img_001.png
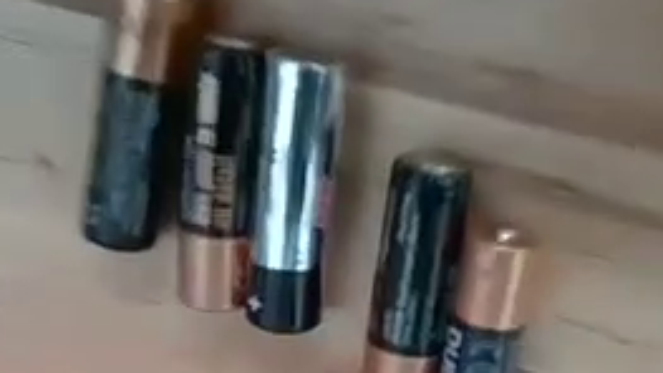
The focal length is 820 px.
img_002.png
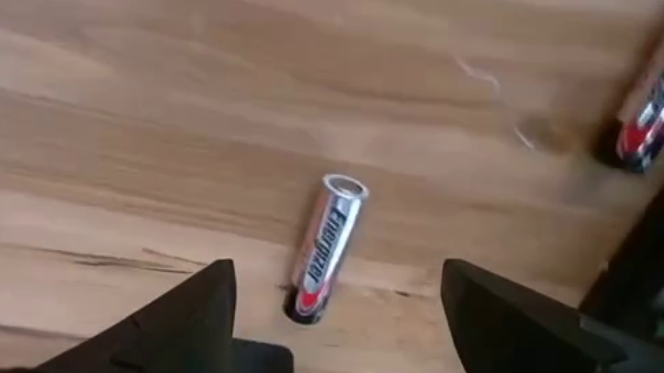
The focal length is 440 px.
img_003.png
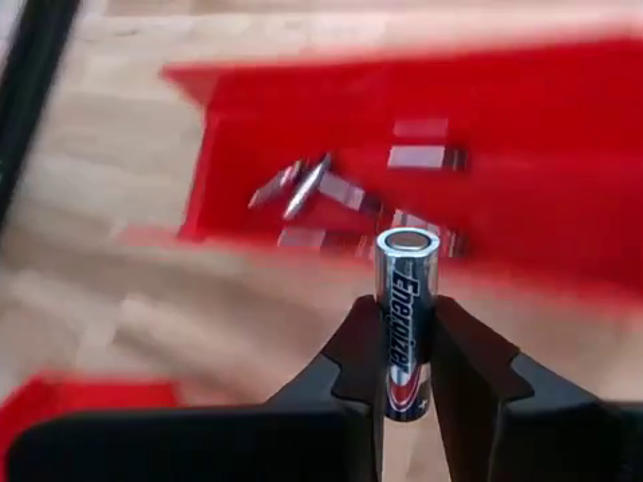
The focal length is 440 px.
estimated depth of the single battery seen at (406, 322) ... 93 mm.
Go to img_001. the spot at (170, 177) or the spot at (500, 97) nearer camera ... The spot at (500, 97).
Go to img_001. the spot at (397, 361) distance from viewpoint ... 147 mm.
